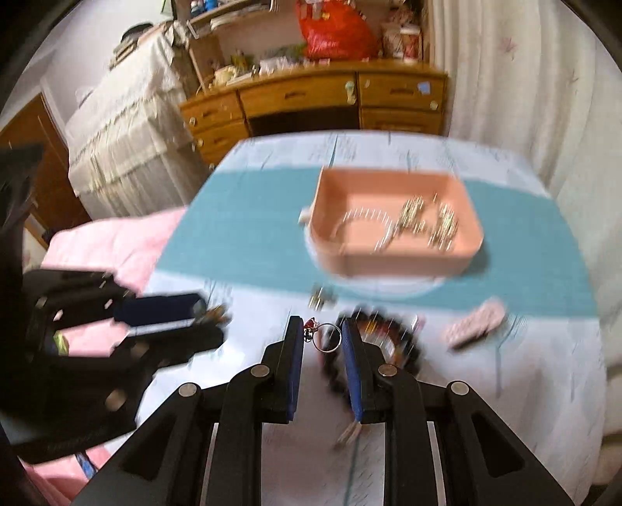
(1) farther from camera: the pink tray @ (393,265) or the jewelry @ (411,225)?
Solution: The jewelry
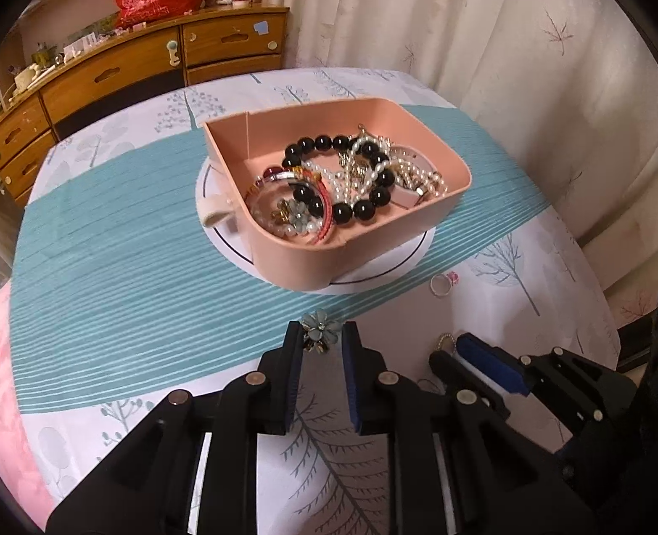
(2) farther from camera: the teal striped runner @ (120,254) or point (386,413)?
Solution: The teal striped runner @ (120,254)
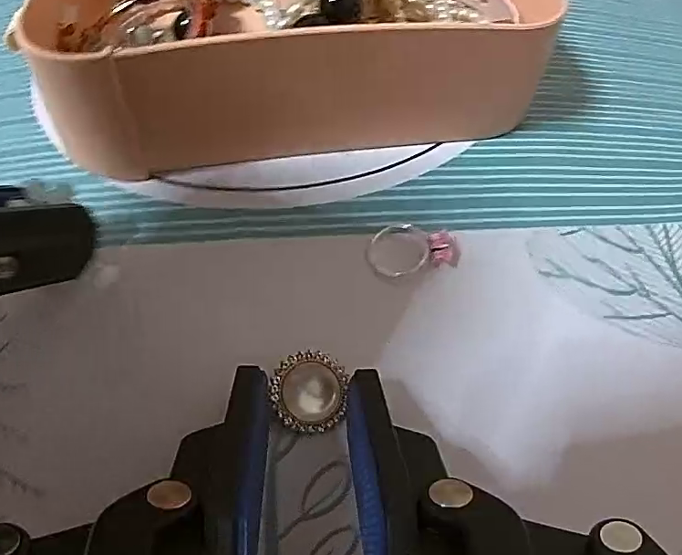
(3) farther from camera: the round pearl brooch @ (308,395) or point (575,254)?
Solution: Point (575,254)
